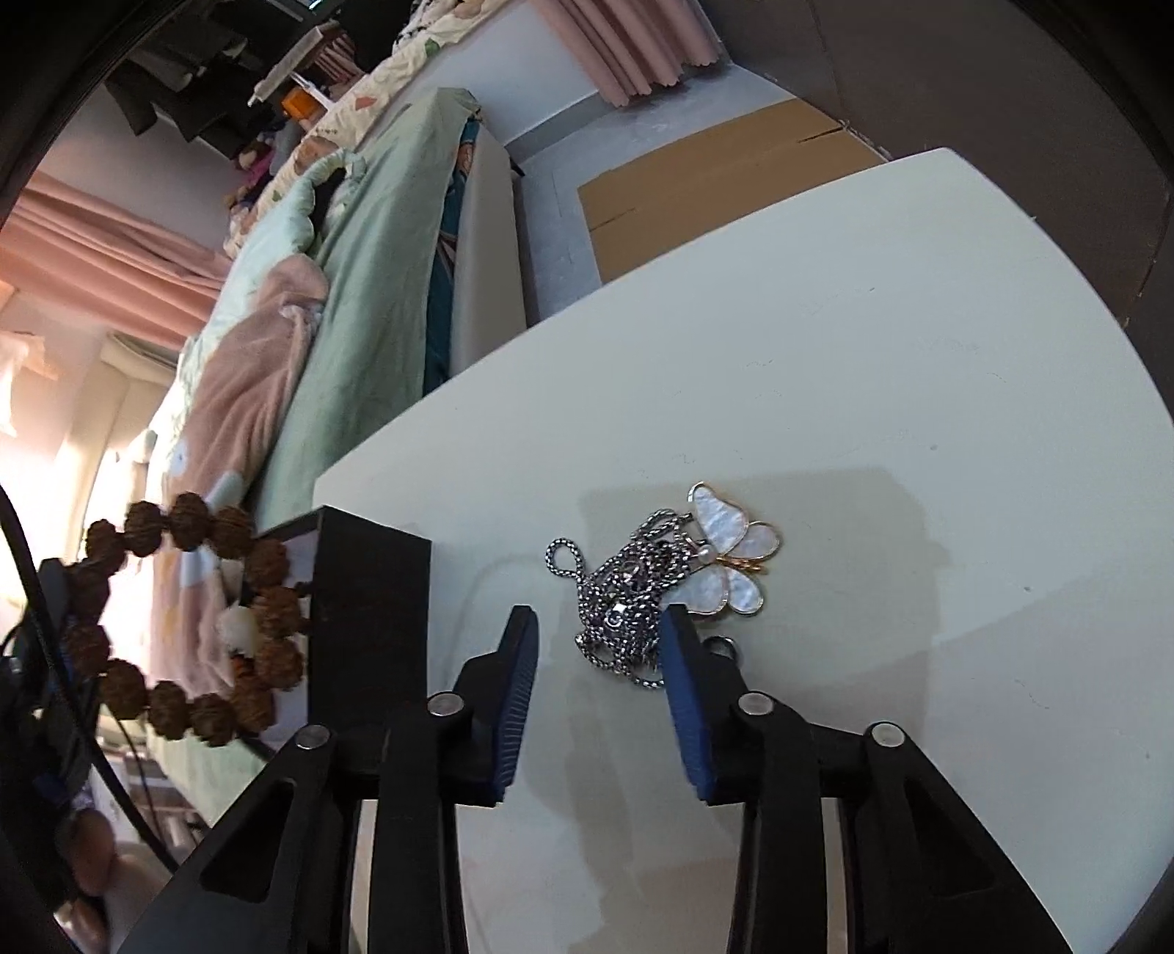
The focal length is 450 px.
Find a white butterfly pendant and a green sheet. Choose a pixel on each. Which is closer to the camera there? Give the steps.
White butterfly pendant: at (735, 548), depth ~ 12.9 cm
Green sheet: at (365, 369), depth ~ 38.7 cm
Depths: 12.9 < 38.7
Closer to the camera: white butterfly pendant
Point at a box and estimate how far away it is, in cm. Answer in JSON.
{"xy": [756, 160], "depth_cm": 73.1}
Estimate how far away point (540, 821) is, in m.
0.135
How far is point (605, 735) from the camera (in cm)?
13.4
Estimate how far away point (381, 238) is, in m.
0.473
